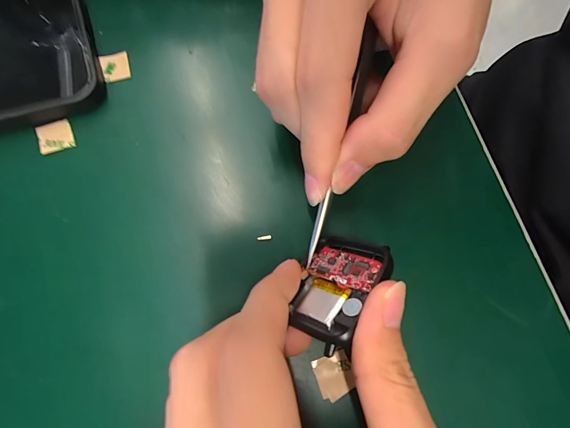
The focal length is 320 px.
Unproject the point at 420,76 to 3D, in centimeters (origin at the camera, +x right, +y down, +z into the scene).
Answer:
(4.8, -4.9, 11.5)

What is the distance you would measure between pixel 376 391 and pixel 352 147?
84 millimetres

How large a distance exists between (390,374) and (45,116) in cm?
18.6

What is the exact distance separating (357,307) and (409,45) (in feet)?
0.314

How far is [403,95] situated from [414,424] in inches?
4.16

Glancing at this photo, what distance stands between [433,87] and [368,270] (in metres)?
0.072

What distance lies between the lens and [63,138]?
15.9cm

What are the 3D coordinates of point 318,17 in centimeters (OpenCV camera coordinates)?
(1.2, -6.7, 11.0)

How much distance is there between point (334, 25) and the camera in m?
0.106

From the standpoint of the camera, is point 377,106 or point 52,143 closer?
point 377,106

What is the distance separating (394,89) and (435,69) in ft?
0.049

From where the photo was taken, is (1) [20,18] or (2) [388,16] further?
(1) [20,18]

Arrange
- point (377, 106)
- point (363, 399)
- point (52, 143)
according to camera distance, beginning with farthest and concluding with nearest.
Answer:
point (52, 143) > point (377, 106) > point (363, 399)

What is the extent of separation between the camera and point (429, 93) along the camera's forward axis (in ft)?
0.385

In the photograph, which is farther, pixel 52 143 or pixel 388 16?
pixel 52 143

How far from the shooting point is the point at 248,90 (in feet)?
0.775

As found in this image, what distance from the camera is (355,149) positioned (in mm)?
125

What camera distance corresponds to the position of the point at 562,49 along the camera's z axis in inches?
11.46

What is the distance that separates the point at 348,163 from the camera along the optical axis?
13.0cm

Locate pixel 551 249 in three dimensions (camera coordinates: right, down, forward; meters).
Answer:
(0.206, 0.027, 0.251)

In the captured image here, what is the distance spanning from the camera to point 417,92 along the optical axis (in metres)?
0.116

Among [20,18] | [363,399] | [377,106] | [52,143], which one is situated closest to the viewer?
[363,399]

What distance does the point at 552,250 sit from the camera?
0.250 m
